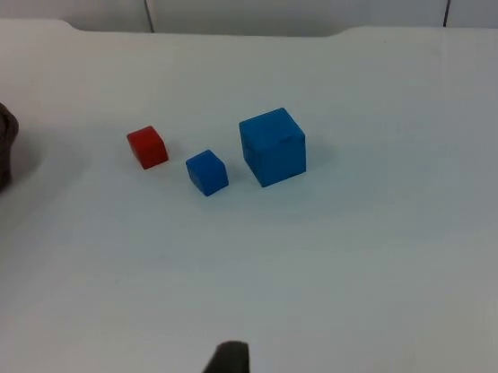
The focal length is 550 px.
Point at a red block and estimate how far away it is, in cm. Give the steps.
Location: (146, 148)
Edge pixels: (140, 129), (156, 165)
Size in pixels = √((156 − 140)² + (165 − 129)²) = 39 px
True size ≈ 4.0 cm
Distance from the camera = focal length × true size / size in pixels = 550 × 4.0 / 39 = 56.4 cm
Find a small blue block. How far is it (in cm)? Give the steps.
Location: (206, 172)
Edge pixels: (198, 153), (217, 191)
Size in pixels = √((217 − 198)² + (191 − 153)²) = 42 px
True size ≈ 4.1 cm
Distance from the camera = focal length × true size / size in pixels = 550 × 4.1 / 42 = 53.7 cm
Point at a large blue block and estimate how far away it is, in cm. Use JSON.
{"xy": [274, 146], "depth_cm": 51.3}
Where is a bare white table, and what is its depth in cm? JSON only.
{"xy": [388, 288], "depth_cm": 45.9}
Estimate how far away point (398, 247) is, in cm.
48.7
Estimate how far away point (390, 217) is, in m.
0.510
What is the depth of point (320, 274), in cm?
47.3
